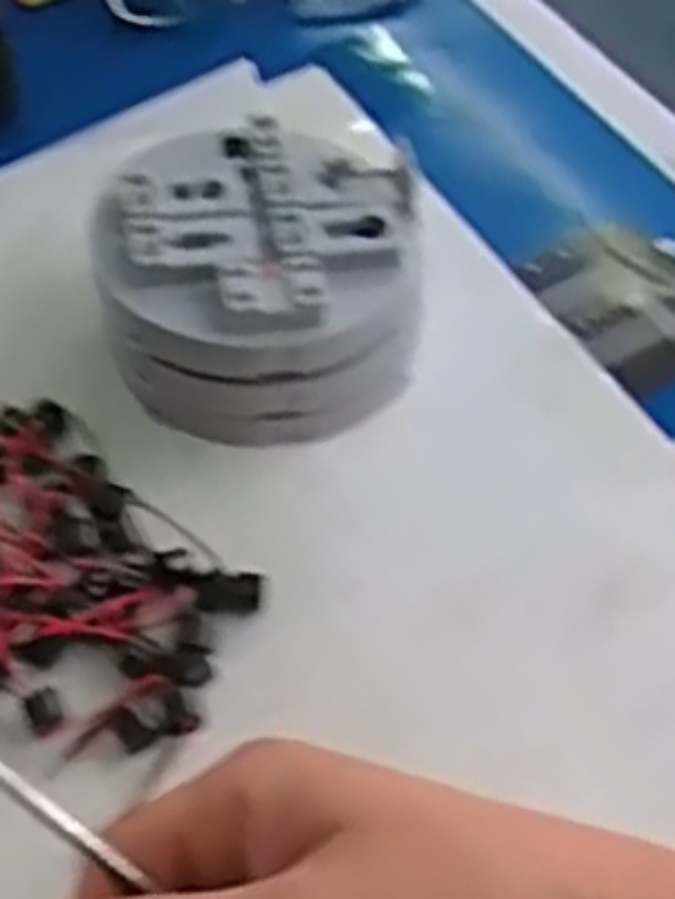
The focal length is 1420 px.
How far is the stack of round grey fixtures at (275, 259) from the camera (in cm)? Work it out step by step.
Edges: (92, 270), (422, 270)
Physical size ≈ 10.8 cm
Size in the image = 422 − 92 = 330 px
Depth = focal length × physical size ÷ size in the image = 1420 × 10.8 ÷ 330 = 46.5 cm
